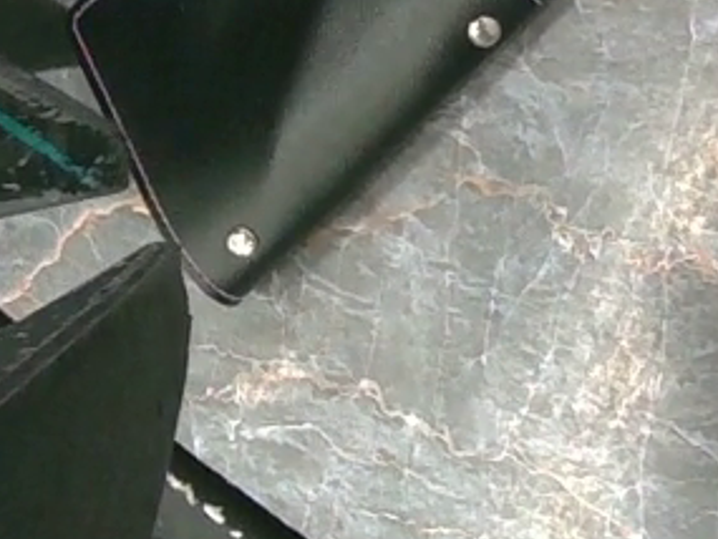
Input: From where this photo was taken, how far away is the spot at [117, 104]?
Output: 27.0 cm
Input: Estimate depth: the spot at [588, 157].
Output: 22.0 cm
Input: How far is it from the spot at [530, 3] over to the spot at [555, 265]?
Output: 5.4 cm
Input: Please report the distance between the lens and the spot at [427, 414].
Output: 24.2 cm
Input: If I'm looking through this camera, how far away is the spot at [555, 265]?
Output: 22.4 cm
Input: What distance is the spot at [437, 381] from the camera at?
Output: 24.1 cm
Input: How far does the spot at [117, 104] sit from the spot at [427, 414]?
Output: 10.6 cm
Input: How far into the scene is the spot at [530, 3], counting from the camera?
Output: 21.7 cm
